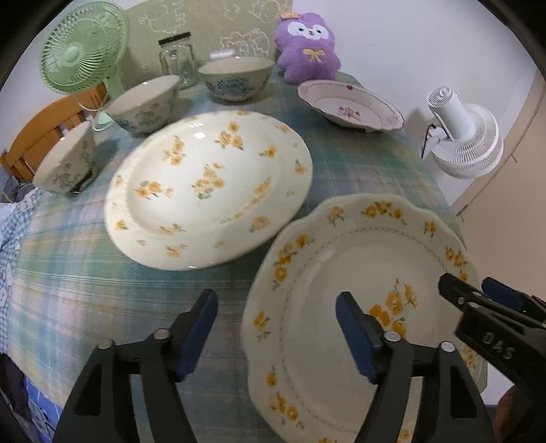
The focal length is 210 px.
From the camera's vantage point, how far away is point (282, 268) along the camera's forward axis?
0.133m

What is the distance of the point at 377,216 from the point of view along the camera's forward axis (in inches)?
6.30

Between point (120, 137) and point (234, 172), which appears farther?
point (120, 137)

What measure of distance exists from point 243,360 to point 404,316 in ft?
0.423

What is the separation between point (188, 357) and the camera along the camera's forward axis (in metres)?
0.064

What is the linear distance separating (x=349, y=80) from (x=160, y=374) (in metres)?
0.592

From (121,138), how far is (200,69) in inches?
6.96

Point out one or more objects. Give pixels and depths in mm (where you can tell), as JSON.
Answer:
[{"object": "green desk fan", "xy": [82, 51]}, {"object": "purple plush", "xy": [307, 44]}, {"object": "glass jar", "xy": [177, 55]}, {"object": "wooden chair", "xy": [38, 136]}, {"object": "larger round yellow-flower plate", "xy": [208, 184], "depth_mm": 196}]

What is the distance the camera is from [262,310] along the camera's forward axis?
11.7 cm

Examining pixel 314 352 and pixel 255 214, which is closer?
pixel 314 352

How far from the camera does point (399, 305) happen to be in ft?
0.463

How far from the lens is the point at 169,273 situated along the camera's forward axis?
15.8 cm

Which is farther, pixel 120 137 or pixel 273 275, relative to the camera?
pixel 120 137

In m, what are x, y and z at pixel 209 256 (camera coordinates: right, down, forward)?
(-0.043, 0.012, 0.131)

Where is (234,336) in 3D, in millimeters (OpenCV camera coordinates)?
(-29, 72, 138)

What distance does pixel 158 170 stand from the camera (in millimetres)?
198

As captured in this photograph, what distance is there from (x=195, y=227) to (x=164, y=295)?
0.063m

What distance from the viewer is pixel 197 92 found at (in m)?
0.326
